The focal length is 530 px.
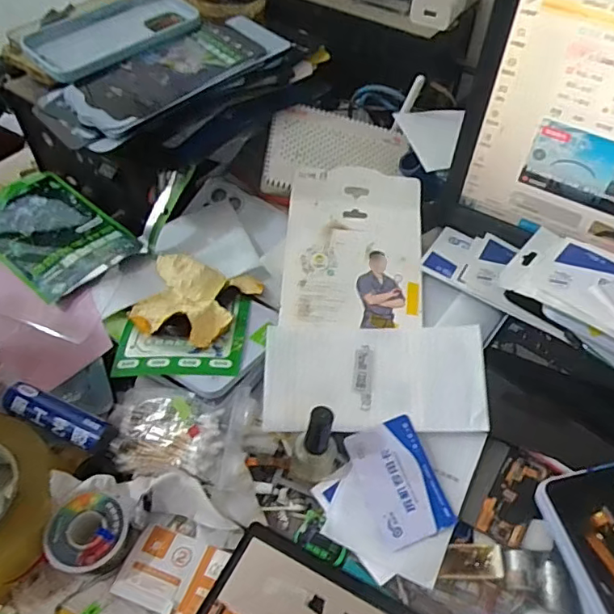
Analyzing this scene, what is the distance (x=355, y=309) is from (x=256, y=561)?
207mm

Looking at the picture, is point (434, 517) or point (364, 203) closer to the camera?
point (434, 517)

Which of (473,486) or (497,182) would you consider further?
(497,182)

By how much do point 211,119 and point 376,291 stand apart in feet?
0.668

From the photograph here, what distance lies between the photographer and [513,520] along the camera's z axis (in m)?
0.363

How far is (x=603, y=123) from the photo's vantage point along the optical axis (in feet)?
1.220

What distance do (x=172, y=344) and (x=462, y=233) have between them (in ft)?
0.934

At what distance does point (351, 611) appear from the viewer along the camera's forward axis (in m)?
0.334

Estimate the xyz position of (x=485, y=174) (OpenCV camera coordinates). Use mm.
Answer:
(154, -114, 453)

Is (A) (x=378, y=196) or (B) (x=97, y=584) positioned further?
(A) (x=378, y=196)

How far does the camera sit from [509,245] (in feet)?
1.529

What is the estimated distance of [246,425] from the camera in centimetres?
40.0

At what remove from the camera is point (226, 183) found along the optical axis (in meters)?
0.525

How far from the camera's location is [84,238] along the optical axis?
1.650ft

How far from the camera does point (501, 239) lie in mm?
472

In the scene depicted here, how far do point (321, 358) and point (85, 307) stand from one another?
21.3 cm

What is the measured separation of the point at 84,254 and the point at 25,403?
0.466 feet

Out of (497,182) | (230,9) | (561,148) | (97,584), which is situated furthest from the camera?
(230,9)

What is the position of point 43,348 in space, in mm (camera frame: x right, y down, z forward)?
(-227, 37, 462)

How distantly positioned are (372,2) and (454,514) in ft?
1.656

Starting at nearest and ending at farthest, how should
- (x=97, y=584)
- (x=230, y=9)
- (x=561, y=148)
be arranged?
(x=97, y=584), (x=561, y=148), (x=230, y=9)

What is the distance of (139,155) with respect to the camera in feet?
1.479

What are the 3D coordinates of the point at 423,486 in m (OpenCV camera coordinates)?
(0.085, 0.130, 0.372)
